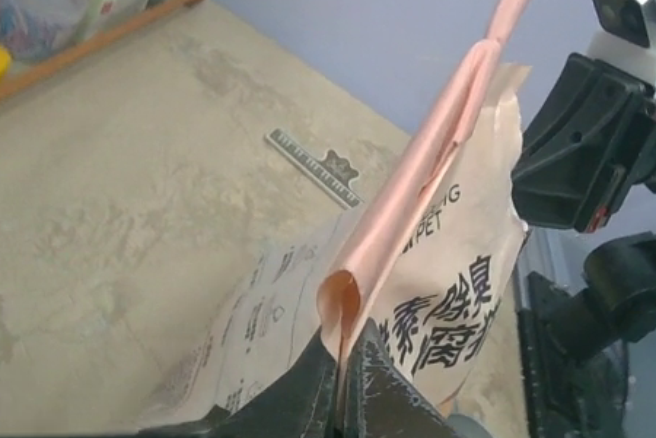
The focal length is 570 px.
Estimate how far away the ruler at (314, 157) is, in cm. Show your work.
Physical size ≈ 10.3 cm
Opposite edges: (282, 130), (356, 194)
Apparent size = √((356 − 282)² + (194 − 130)²) = 98 px
Depth = focal length × physical size / apparent size = 570 × 10.3 / 98 = 59.9 cm
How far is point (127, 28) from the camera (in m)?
0.51
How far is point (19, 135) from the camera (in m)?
0.39
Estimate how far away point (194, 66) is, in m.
0.58
